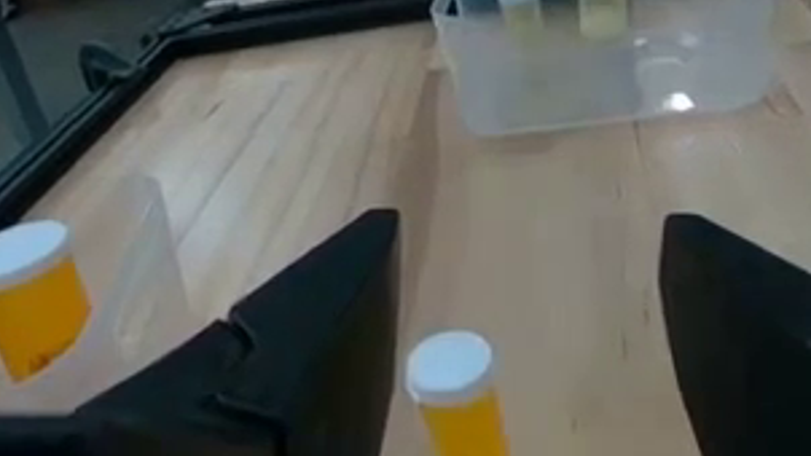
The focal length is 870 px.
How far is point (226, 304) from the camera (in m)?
0.422
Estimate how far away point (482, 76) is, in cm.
50.5
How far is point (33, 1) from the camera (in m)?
4.404
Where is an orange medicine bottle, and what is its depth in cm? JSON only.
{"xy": [452, 392], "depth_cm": 25.5}
